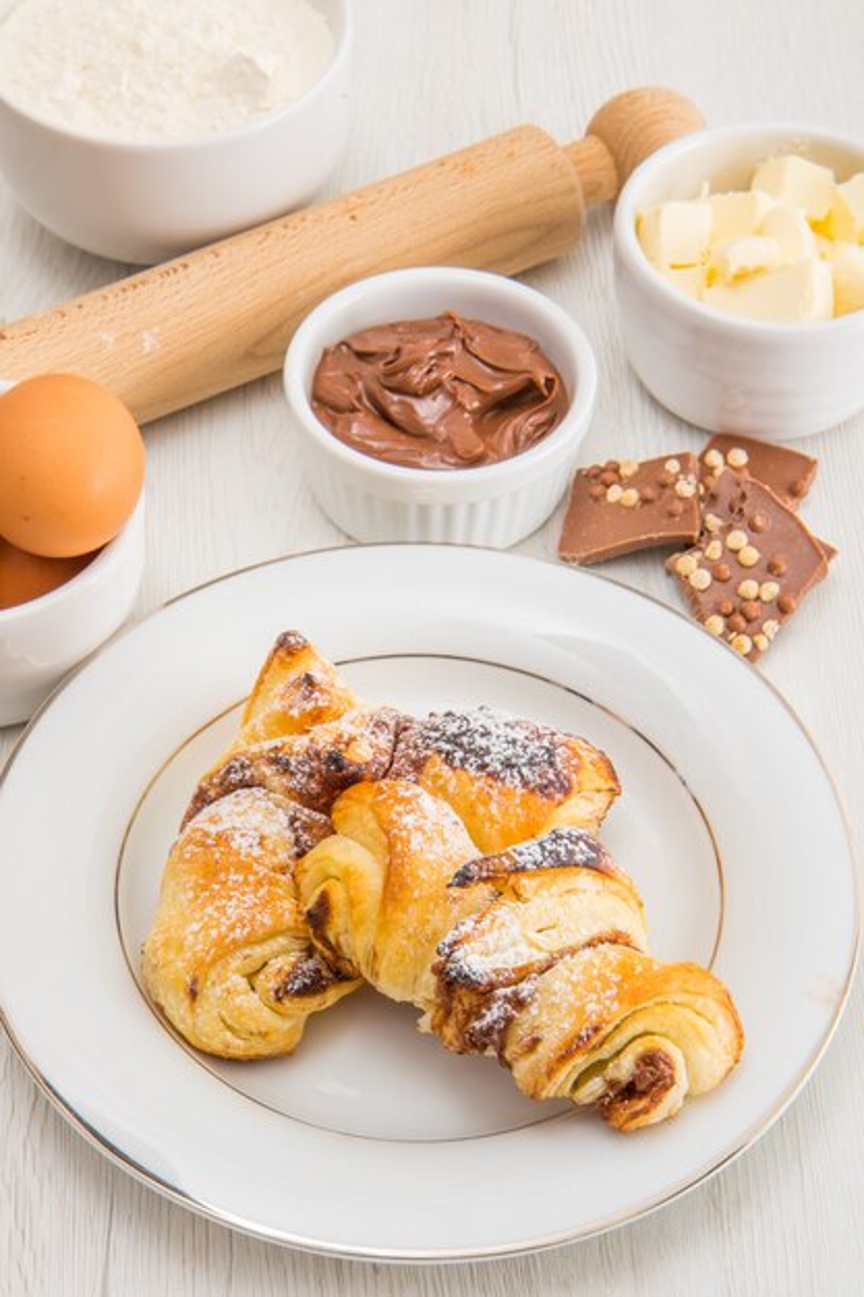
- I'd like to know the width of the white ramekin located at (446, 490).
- 3.4 inches
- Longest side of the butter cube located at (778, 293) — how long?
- 1.5 inches
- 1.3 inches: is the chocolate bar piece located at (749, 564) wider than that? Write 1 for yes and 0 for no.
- 1
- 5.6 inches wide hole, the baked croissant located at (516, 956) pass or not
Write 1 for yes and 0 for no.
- 1
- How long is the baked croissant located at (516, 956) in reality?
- 4.3 inches
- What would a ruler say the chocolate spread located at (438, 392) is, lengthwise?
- 2.9 inches
